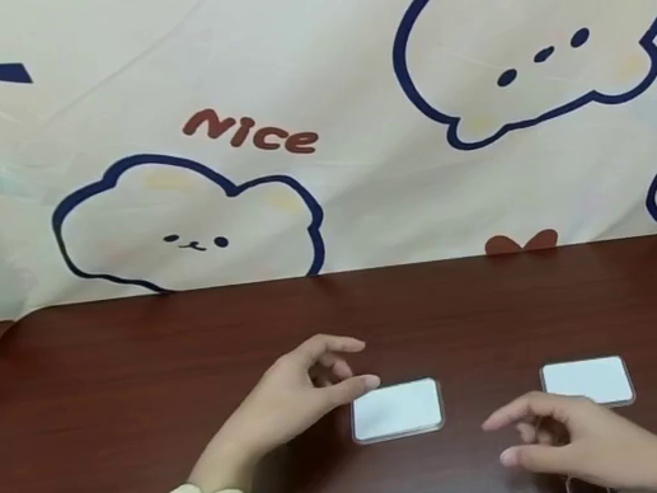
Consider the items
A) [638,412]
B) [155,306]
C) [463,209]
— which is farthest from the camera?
[155,306]

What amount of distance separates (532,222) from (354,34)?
1.023 feet

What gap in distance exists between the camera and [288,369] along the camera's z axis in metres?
0.507

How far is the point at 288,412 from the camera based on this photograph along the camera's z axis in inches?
18.86

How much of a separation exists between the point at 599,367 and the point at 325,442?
0.259 m

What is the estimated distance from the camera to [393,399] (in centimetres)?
56.9

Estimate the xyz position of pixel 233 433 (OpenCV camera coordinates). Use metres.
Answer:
(-0.063, 0.146, 0.469)

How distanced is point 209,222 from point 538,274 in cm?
34.9

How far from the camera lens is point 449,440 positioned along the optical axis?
0.532m

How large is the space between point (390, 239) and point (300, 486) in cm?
29.5

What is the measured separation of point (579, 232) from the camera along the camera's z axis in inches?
25.67

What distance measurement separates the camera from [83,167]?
0.596 meters

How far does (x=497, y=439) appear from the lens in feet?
1.702

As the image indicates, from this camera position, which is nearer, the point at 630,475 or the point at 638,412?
the point at 630,475

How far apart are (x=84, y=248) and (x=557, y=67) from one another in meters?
0.496

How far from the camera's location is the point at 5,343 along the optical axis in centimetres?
75.7

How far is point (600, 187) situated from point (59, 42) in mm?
482

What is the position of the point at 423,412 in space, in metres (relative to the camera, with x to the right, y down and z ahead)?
(0.083, 0.168, 0.554)

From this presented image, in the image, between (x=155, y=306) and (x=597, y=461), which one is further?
(x=155, y=306)

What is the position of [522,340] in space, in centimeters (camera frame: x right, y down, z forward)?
(18.8, 10.6, 58.7)

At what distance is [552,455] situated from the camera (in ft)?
1.257

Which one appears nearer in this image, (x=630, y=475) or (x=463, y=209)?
(x=630, y=475)

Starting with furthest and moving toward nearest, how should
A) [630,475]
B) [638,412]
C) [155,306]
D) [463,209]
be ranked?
[155,306] > [463,209] > [638,412] > [630,475]
